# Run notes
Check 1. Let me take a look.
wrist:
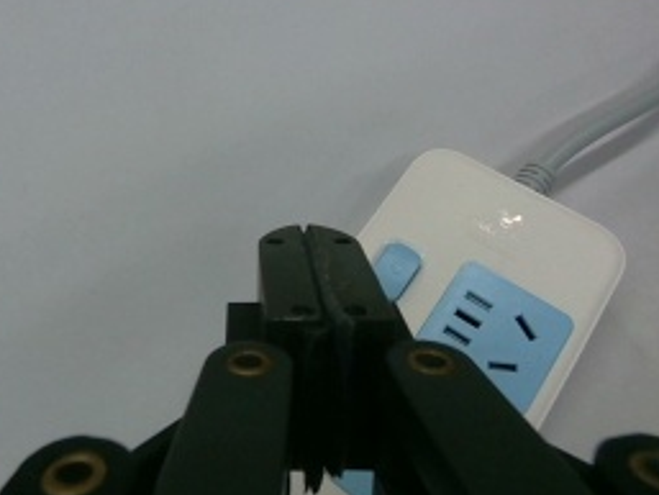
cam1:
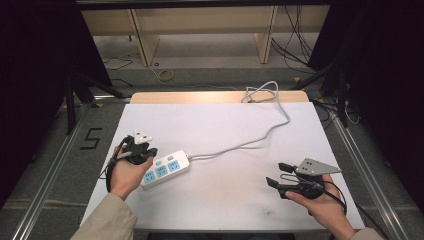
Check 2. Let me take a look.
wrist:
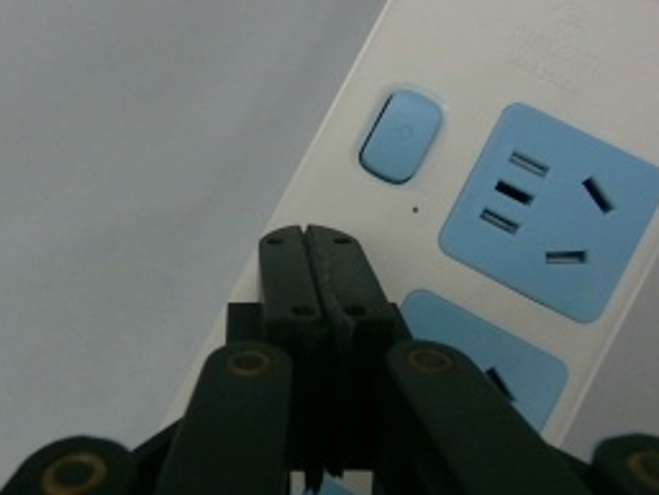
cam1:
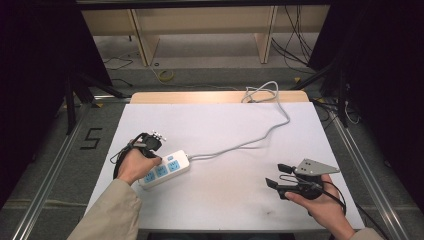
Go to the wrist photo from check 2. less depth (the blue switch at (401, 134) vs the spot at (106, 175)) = The blue switch at (401, 134).
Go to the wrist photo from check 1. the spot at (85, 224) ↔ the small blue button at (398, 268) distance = 125 mm.
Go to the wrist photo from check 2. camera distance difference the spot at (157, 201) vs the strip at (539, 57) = 26 mm.
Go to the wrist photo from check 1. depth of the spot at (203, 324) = 195 mm.
